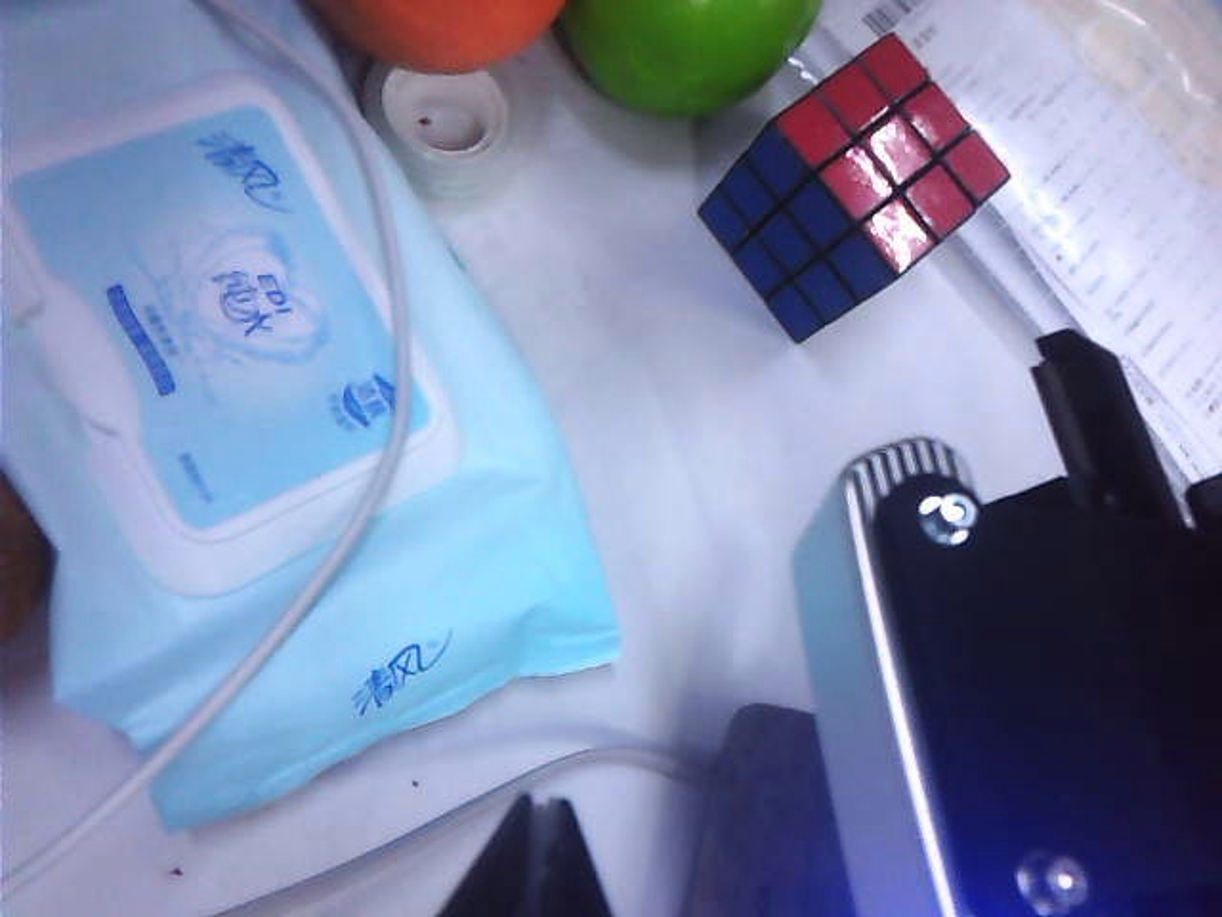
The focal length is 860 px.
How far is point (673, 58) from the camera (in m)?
0.25
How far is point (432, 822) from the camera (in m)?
0.23
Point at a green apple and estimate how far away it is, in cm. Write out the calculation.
Location: (688, 39)
Edges: (573, 60), (785, 60)
Apparent span = 785 - 573 = 212 px
Physical span ≈ 6.5 cm
Depth = focal length × physical span / apparent span = 860 × 6.5 / 212 = 26.4 cm
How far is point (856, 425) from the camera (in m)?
0.29
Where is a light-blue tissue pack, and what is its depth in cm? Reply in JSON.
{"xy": [251, 440], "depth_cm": 20.0}
